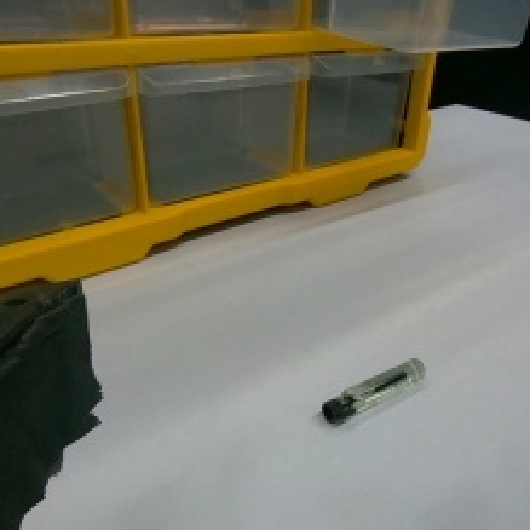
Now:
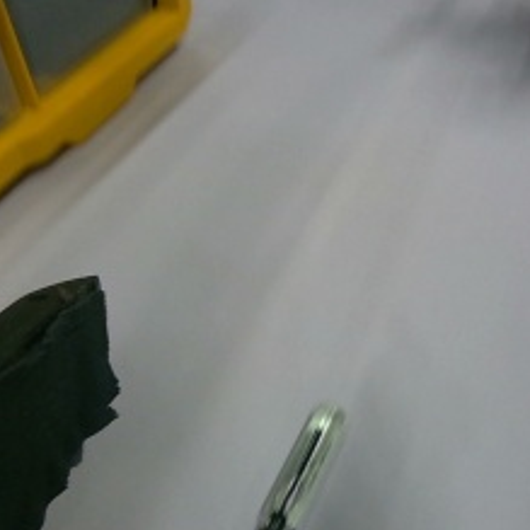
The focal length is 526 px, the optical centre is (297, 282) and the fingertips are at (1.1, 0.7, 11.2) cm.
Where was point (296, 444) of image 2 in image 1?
[385, 373]
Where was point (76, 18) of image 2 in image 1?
[344, 134]
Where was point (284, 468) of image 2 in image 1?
[368, 383]
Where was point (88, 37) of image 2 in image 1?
[347, 148]
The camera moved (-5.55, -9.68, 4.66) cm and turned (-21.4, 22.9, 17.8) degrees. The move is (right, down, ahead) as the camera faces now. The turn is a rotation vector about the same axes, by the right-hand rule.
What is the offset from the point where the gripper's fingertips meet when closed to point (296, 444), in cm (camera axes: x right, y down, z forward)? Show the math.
Same point in image 1: (385, 373)
Lens distortion: small
Without the rotation = (385, 373) rotated by (21.4, -22.9, -17.8) degrees = (165, 176)
Disparity in y = 176 - 444 = -268 px
Pixels from centre = 176 - 282 = -106 px
Depth = (focal length * move down - pixels from centre * move ahead) / disparity = (526 * (-9.68) - (-106) * 4.66) / (-268) = (-5091.68 - (-493.96)) / (-268) = -4597.72 / (-268) = 17.2 cm
Right of the camera = (x - centre x) * depth / focal length = (296 - 297) * 17.2 / 526 = 0.0 cm
Down from the camera = (y - centre y) * depth / focal length = (444 - 282) * 17.2 / 526 = 5.3 cm
Offset = (right, down, depth) - fingertips = (0.0, 5.3, 17.2) - (1.1, 0.7, 11.2) = (-1.1, 4.6, 6.0) cm
Between the fingers? no
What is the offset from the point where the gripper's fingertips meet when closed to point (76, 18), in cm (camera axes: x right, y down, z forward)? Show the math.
Same point in image 1: (344, 134)
Lens distortion: small
Without the rotation = (344, 134) rotated by (21.4, -22.9, -17.8) degrees = (14, -109)
Disparity in y = -109 - 18 = -127 px
Pixels from centre = -109 - 282 = -391 px
Depth = (focal length * move down - pixels from centre * move ahead) / disparity = (526 * (-9.68) - (-391) * 4.66) / (-127) = (-5091.68 - (-1822.06)) / (-127) = -3269.62 / (-127) = 25.7 cm
Right of the camera: about -10.9 cm
Down from the camera: about -13.1 cm
Offset = (right, down, depth) - fingertips = (-10.9, -13.1, 25.7) - (1.1, 0.7, 11.2) = (-12.0, -13.8, 14.5) cm
Between the fingers? no
